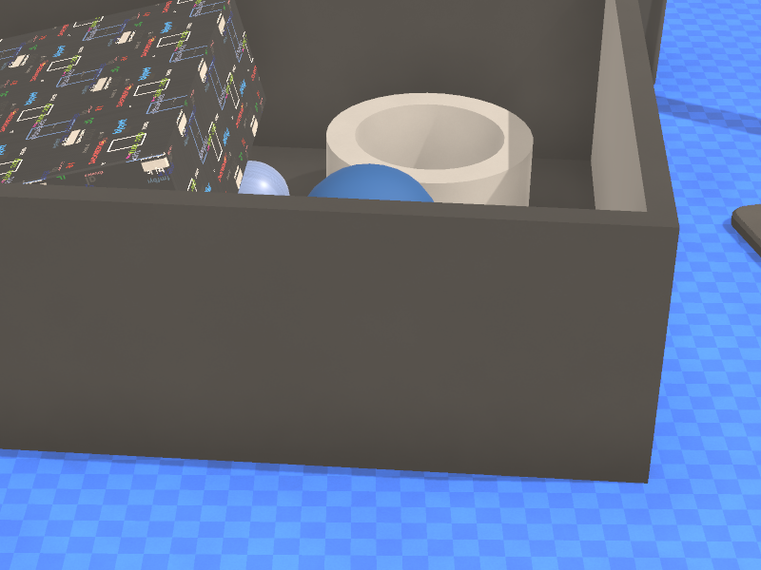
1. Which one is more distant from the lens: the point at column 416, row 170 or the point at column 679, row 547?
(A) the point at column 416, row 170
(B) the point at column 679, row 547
A
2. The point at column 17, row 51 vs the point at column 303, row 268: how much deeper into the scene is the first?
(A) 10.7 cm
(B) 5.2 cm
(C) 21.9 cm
C
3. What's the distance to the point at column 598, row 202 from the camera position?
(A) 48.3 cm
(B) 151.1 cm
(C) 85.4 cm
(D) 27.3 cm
C
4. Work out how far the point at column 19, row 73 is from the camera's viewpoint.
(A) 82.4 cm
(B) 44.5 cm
A
